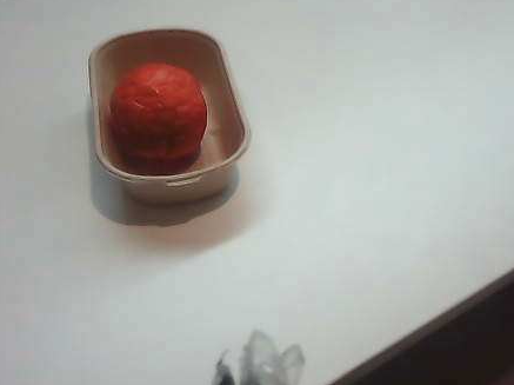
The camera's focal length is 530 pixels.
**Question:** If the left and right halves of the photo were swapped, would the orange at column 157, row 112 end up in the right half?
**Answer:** yes

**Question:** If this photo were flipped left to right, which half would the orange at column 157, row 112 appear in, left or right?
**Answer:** right

